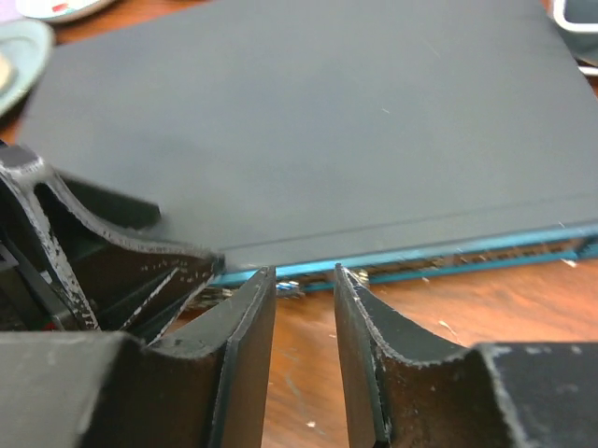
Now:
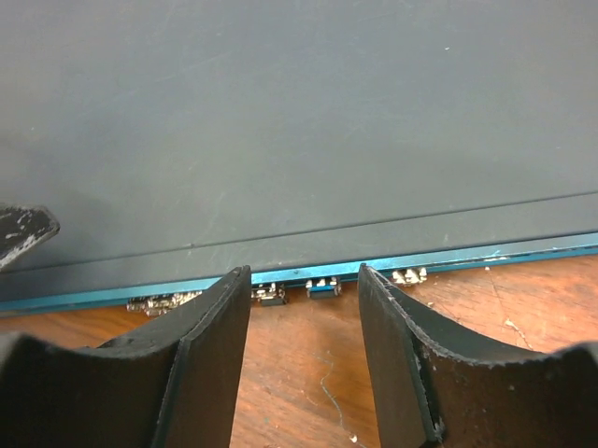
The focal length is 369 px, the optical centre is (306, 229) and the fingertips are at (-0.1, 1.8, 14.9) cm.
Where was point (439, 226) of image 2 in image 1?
[375, 234]
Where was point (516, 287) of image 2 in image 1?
[448, 293]
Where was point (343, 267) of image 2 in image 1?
[306, 267]
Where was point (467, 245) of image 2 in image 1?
[394, 248]
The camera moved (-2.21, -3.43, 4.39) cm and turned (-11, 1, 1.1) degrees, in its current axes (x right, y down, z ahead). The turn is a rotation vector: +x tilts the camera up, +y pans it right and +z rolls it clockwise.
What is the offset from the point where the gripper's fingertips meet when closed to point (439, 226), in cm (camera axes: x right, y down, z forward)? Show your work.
Match in image 1: (375, 234)
Lens distortion: small
With the camera's turn undone = (375, 234) rotated by (11, -1, -1.1) degrees = (369, 161)
Disparity in x = 369 − 439 = -70 px
Pixels from centre = 369 − 306 = 63 px
Depth = (focal length × move right − pixels from centre × move ahead) ÷ disparity = (369 × (-2.21) − 63 × 4.39) ÷ (-70) = (-815.49 − 276.57) ÷ (-70) = -1092.06 ÷ (-70) = 15.6 cm
Right of the camera = (x − centre x) × depth ÷ focal length = (439 − 306) × 15.6 ÷ 369 = 5.6 cm
Down from the camera = (y − centre y) × depth ÷ focal length = (226 − 229) × 15.6 ÷ 369 = -0.1 cm
From the fingertips = (right, down, depth) − fingertips = (5.6, -0.1, 15.6) − (-0.1, 1.8, 14.9) = (5.7, -1.9, 0.7) cm
Between the fingers? no
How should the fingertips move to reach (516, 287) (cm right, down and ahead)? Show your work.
Match in image 1: (448, 293)
Lens distortion: small
With the camera's turn undone = (448, 293) rotated by (11, -1, -1.1) degrees = (439, 219)
Disparity in x = 439 − 516 = -77 px
Pixels from centre = 439 − 306 = 133 px
Depth = (focal length × move right − pixels from centre × move ahead) ÷ disparity = (369 × (-2.21) − 133 × 4.39) ÷ (-77) = (-815.49 − 583.87) ÷ (-77) = -1399.36 ÷ (-77) = 18.2 cm
Right of the camera = (x − centre x) × depth ÷ focal length = (516 − 306) × 18.2 ÷ 369 = 10.4 cm
Down from the camera = (y − centre y) × depth ÷ focal length = (287 − 229) × 18.2 ÷ 369 = 2.9 cm
From the fingertips = (right, down, depth) − fingertips = (10.4, 2.9, 18.2) − (-0.1, 1.8, 14.9) = (10.5, 1.1, 3.3) cm
Between the fingers? no
